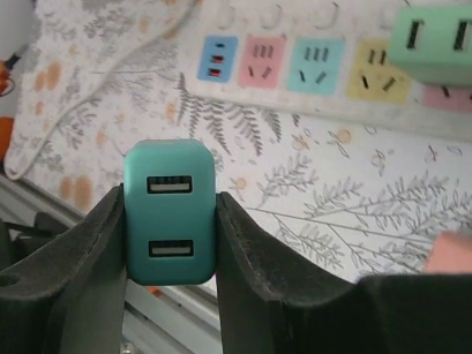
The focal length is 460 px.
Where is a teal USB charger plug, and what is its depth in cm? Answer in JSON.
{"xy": [169, 173], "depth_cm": 12.5}
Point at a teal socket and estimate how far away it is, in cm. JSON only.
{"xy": [443, 46], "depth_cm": 17.9}
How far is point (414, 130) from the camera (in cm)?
23.3
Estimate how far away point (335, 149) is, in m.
0.292
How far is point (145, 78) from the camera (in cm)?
45.2
